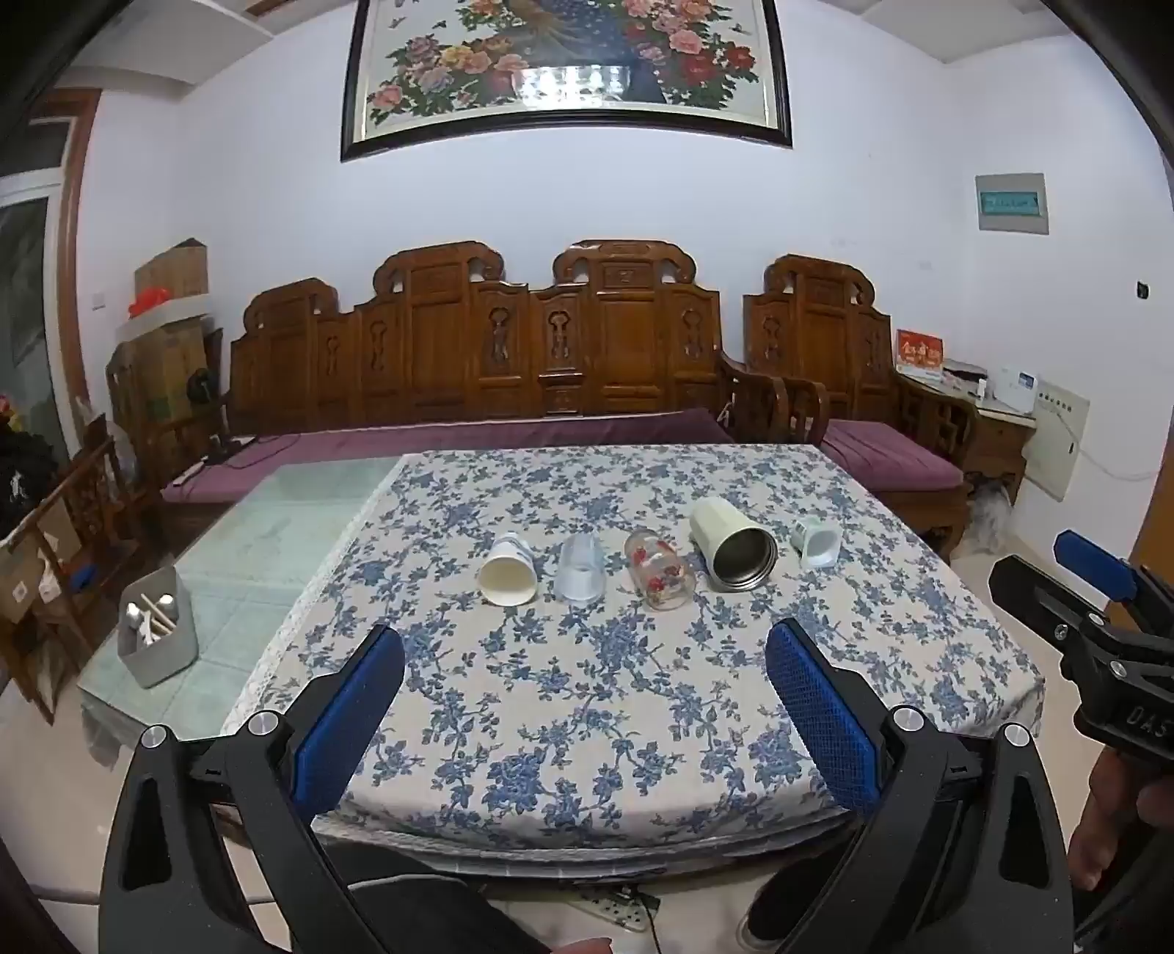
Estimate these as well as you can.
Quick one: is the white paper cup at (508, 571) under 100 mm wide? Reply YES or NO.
YES.
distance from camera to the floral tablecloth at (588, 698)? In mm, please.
Roughly 408 mm from the viewpoint.
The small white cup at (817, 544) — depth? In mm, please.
Close to 577 mm.
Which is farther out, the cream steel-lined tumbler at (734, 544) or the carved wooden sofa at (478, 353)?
The carved wooden sofa is more distant.
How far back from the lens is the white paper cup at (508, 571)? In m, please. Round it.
Roughly 0.52 m.
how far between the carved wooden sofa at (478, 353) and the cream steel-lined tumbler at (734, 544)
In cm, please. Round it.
Around 131 cm.
